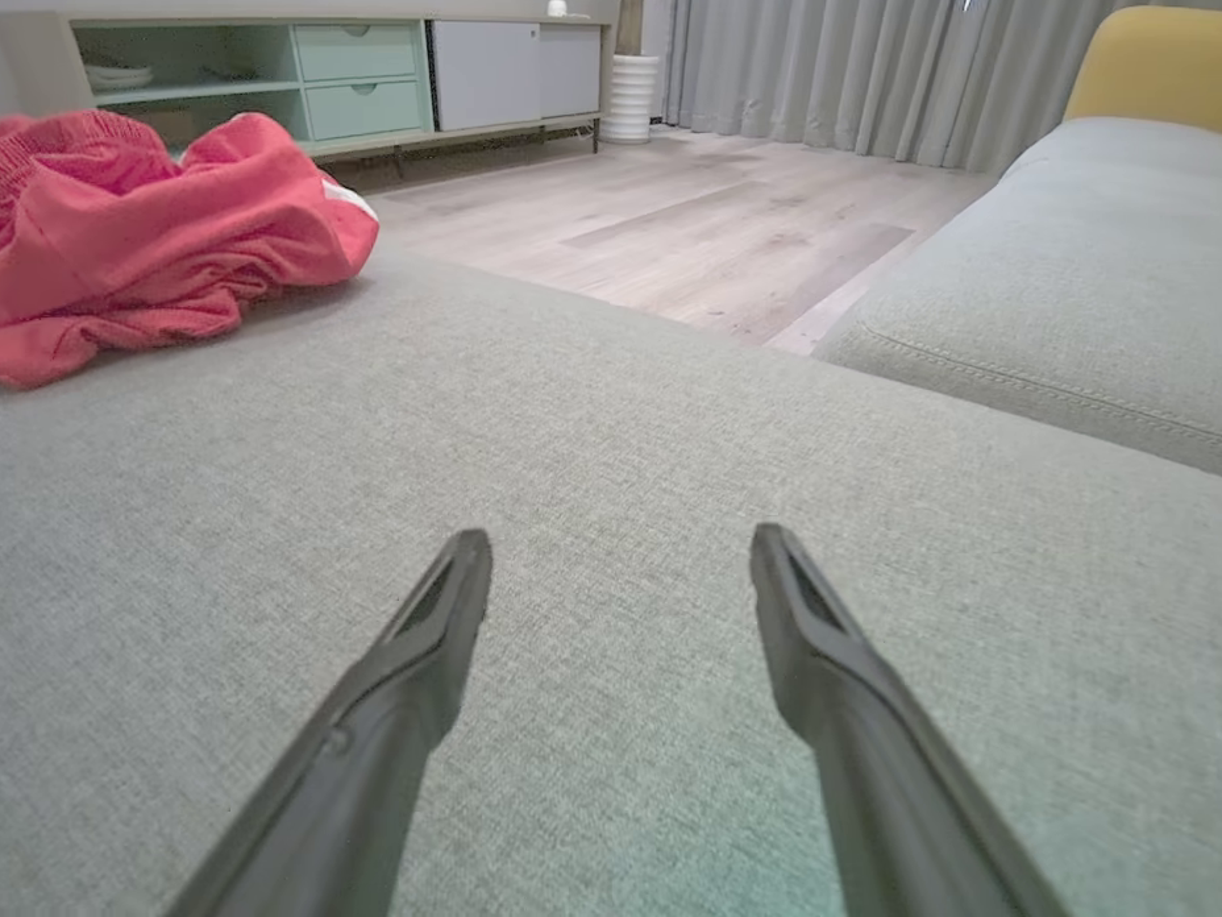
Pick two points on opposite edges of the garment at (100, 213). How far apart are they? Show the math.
True span ≈ 10.8 cm
Opposite edges: (72, 114), (140, 348)
Apparent span = sqrt((140 - 72)^2 + (348 - 114)^2) = 244 px
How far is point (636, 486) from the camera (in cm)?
21.6
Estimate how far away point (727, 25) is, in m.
3.32
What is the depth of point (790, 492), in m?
0.22
